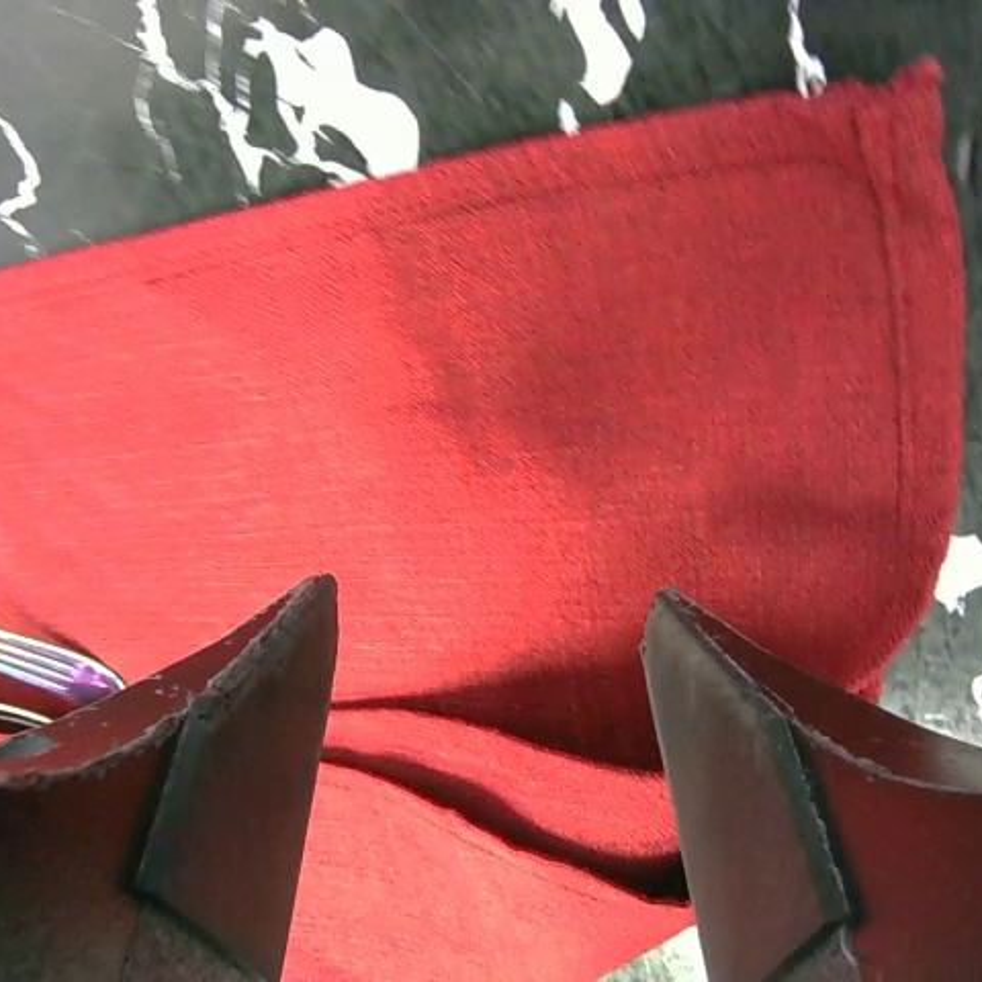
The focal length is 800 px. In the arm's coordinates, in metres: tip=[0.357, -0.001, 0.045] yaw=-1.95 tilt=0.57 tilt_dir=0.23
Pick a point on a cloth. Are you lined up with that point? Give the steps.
Cloth: at (526, 387)
Spot straight below the gripper: (533, 533)
Gap right in the picture ~ -0.001 m
Gap up in the picture ~ 0.033 m
Picture right, in the arm's axes = (cos(yaw), sin(yaw)) = (cos(-1.95), sin(-1.95)) = (-0.370, -0.929)
Picture up, in the arm's axes = (-sin(yaw), cos(yaw)) = (0.929, -0.370)
Move = gap right * picture right + gap up * picture up = -0.001 * (-0.370, -0.929) + 0.033 * (0.929, -0.370) = (0.031, -0.011) m
Goal = tip + move = (0.357, -0.001) + (0.031, -0.011) = (0.388, -0.012) m
Distance to move = sqrt(0.031**2 + (-0.011)**2) = 0.033 m
Lined up (within 0.02 m)? 0.033 >= 0.02, so no
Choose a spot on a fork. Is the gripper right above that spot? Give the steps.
Fork: at (58, 670)
Spot straight below the gripper: (533, 533)
Gap right in the picture ~ -0.162 m
Gap up in the picture ~ -0.075 m
Picture right, in the arm's axes = (cos(yaw), sin(yaw)) = (cos(-1.95), sin(-1.95)) = (-0.370, -0.929)
Picture up, in the arm's axes = (-sin(yaw), cos(yaw)) = (0.929, -0.370)
Move = gap right * picture right + gap up * picture up = -0.162 * (-0.370, -0.929) + (-0.075) * (0.929, -0.370) = (-0.010, 0.178) m
Goal = tip + move = (0.357, -0.001) + (-0.010, 0.178) = (0.347, 0.177) m
Distance to move = sqrt((-0.010)**2 + 0.178**2) = 0.178 m
Lined up (within 0.02 m)? 0.178 >= 0.02, so no
